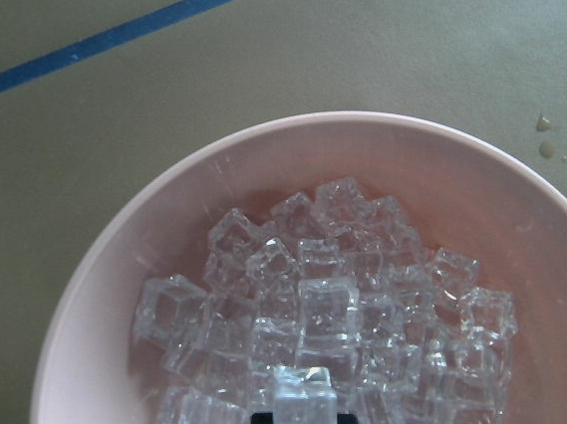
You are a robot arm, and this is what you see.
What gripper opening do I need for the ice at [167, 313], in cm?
2.7 cm.

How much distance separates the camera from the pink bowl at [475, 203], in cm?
17.9 cm.

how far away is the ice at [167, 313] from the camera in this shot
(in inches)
7.9 in.

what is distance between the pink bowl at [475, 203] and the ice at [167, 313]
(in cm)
13.4 cm.

